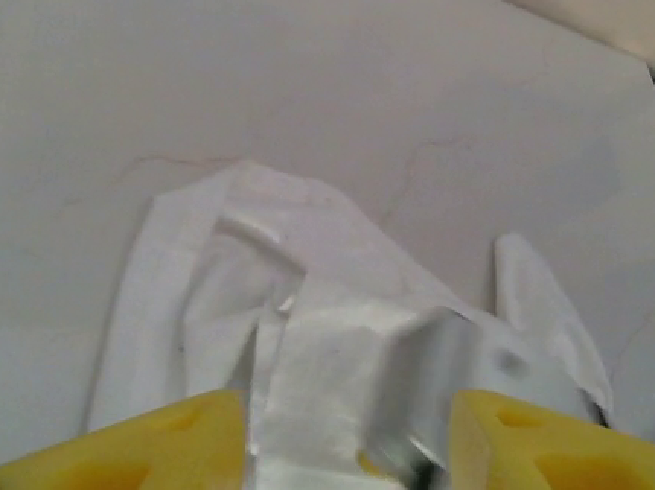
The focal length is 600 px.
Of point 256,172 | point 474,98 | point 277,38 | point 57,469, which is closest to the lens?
point 57,469

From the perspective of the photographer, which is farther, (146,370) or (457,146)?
(457,146)

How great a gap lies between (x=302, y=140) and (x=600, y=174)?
375 millimetres

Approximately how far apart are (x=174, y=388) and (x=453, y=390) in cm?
21.8

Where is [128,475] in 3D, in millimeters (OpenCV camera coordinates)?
(-24, 28, 75)

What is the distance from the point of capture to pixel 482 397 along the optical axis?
0.088m

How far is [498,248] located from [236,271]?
23.9cm

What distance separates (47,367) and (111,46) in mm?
205

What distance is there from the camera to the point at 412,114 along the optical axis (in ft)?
1.677

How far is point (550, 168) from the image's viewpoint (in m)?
0.593

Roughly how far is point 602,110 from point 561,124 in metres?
0.101

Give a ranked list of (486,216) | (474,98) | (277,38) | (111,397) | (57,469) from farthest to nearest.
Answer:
(474,98) > (486,216) > (277,38) > (111,397) > (57,469)

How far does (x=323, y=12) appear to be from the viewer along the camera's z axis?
499 mm

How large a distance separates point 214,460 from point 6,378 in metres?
0.254

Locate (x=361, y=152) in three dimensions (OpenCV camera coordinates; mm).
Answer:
(27, -72, 462)

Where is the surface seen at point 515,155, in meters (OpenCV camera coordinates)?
(0.181, -0.086, 0.569)

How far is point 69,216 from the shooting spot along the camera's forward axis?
0.330 meters

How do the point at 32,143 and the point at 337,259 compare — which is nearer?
the point at 32,143

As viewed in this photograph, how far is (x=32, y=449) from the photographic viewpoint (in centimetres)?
28.5

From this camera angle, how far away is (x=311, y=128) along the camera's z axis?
44.5 centimetres

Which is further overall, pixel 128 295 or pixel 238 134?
pixel 238 134

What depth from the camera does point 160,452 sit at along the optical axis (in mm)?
74

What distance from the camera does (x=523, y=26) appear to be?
67.0 centimetres
